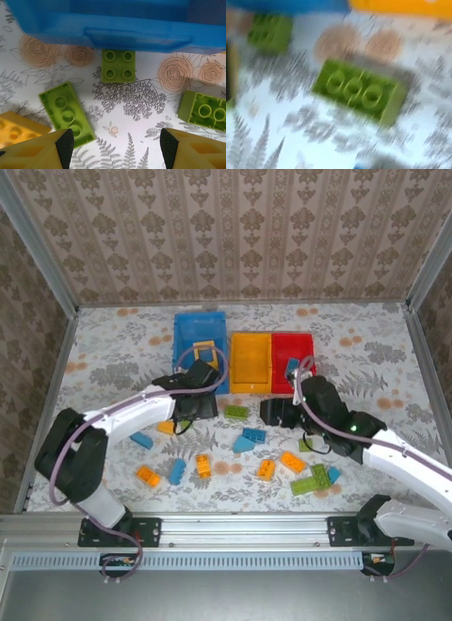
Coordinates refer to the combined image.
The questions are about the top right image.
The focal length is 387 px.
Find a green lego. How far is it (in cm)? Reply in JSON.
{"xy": [359, 89], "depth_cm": 27.4}
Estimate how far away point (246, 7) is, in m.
0.347
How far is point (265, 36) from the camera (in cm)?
33.6
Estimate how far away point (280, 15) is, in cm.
33.8
